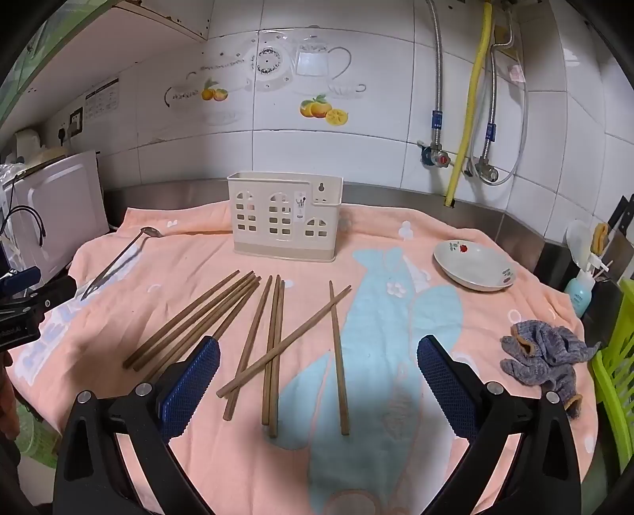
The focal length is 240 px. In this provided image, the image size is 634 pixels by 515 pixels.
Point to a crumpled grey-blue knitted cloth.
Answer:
[543, 357]

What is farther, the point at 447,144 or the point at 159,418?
the point at 447,144

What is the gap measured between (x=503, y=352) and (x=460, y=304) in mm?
112

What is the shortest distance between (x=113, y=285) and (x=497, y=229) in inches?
34.02

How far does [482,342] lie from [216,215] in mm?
541

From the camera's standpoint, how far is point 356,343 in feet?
0.907

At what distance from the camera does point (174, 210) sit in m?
0.515

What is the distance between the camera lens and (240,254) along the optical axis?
1.430ft

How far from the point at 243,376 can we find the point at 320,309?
0.142 meters

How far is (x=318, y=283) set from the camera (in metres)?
0.379

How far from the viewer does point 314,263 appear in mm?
428

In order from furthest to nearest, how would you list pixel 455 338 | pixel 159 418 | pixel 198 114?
pixel 198 114, pixel 455 338, pixel 159 418

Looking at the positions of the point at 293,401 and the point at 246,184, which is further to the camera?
the point at 246,184

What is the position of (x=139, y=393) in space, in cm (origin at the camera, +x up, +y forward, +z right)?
(-4.2, 5.7, -5.9)

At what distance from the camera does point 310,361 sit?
0.253m

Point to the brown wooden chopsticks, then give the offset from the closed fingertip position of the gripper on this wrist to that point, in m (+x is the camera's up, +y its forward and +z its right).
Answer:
(276, 351), offset (-0.053, 0.126, -0.045)

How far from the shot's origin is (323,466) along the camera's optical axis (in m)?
0.153

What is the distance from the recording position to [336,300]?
1.117 ft

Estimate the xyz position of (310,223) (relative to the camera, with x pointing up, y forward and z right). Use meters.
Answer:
(0.076, 0.398, -0.010)
